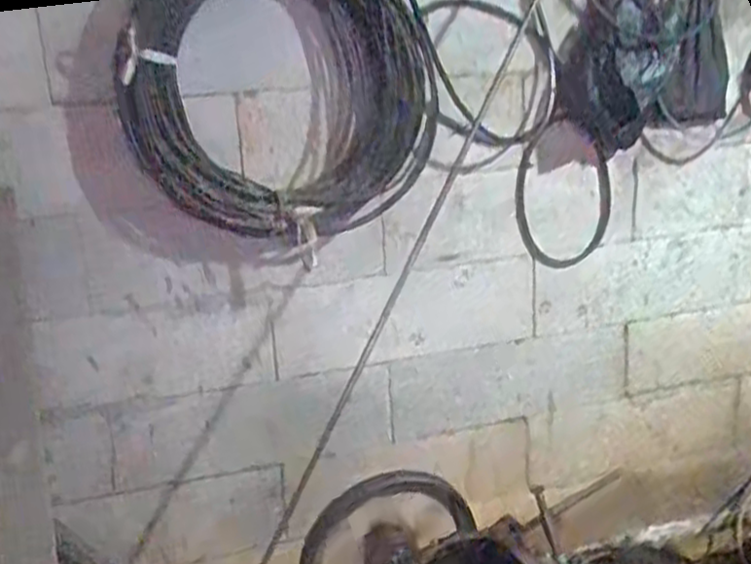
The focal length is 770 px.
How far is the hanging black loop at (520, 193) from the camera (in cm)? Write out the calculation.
Edges: (540, 134), (540, 263)
Physical span ≈ 28.7 cm
Apparent span = 263 − 134 = 129 px
Distance from the camera = focal length × physical span ÷ apparent span = 770 × 28.7 ÷ 129 = 171.3 cm
